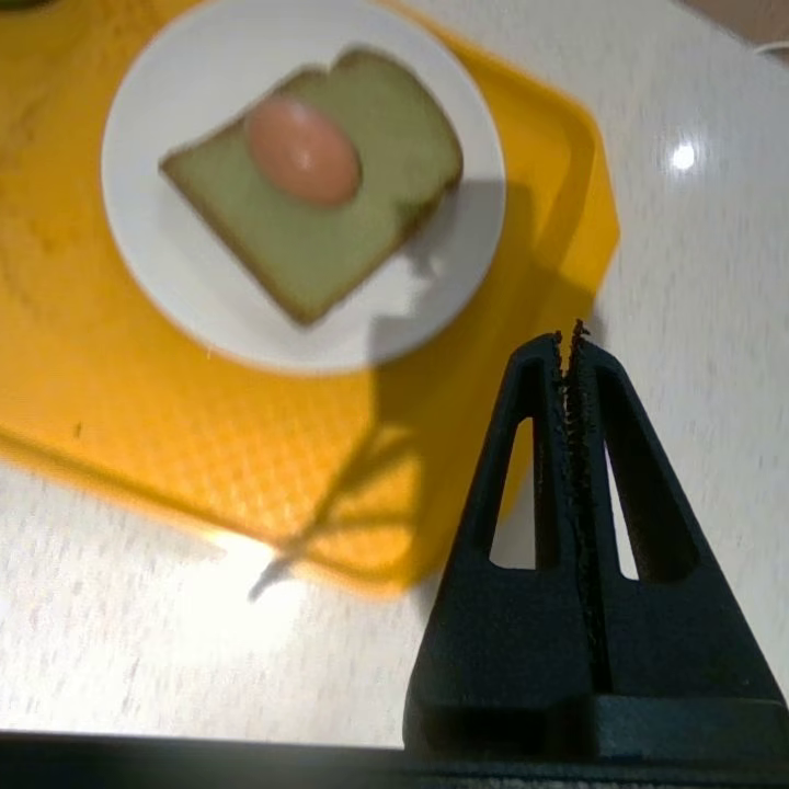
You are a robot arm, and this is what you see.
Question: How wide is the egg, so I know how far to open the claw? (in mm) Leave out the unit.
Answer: 42

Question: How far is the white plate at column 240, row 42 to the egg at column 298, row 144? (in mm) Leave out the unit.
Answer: 78

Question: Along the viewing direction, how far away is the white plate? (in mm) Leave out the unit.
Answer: 362

